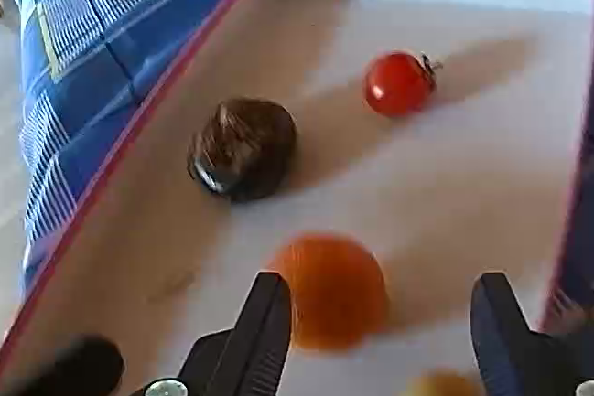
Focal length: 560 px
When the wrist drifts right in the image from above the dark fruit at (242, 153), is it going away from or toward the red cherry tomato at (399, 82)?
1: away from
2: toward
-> 2: toward
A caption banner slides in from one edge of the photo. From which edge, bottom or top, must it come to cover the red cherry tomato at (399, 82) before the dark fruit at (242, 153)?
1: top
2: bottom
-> 1: top
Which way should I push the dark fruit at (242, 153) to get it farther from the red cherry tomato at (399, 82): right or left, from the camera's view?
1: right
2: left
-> 2: left
